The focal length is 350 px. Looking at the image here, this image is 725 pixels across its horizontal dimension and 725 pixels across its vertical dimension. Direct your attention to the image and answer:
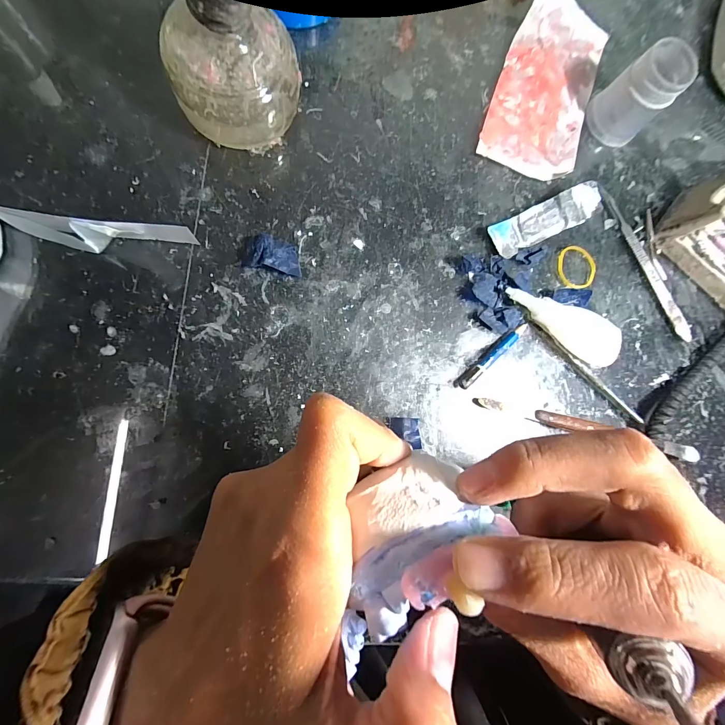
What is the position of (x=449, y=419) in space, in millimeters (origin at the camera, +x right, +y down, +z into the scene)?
(61, 40, 242)

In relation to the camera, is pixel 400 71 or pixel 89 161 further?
pixel 400 71

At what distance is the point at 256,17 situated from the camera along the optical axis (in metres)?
0.190

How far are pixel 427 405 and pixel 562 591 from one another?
0.168 metres

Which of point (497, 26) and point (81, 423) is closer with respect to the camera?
point (81, 423)

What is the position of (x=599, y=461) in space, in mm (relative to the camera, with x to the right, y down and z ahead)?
(60, 25, 88)

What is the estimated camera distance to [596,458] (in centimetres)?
8.9

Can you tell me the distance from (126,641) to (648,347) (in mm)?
360

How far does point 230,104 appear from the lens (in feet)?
0.649

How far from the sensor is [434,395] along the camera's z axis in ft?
0.792

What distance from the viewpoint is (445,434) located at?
241 millimetres

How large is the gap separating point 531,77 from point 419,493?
13.08 inches

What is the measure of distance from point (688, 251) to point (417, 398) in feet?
0.794

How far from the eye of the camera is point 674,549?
97 millimetres

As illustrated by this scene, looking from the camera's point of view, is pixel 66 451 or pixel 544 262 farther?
pixel 544 262

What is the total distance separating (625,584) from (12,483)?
284mm

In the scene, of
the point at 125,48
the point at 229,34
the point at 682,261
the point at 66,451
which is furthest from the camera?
the point at 682,261

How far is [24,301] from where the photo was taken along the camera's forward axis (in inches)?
8.82

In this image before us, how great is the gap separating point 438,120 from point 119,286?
250mm

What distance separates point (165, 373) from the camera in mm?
216

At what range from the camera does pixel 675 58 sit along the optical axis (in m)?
0.242

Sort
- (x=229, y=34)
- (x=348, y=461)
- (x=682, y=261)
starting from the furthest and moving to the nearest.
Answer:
(x=682, y=261) → (x=229, y=34) → (x=348, y=461)

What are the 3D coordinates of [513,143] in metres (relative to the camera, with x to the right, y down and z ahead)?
(0.115, -0.166, 0.264)
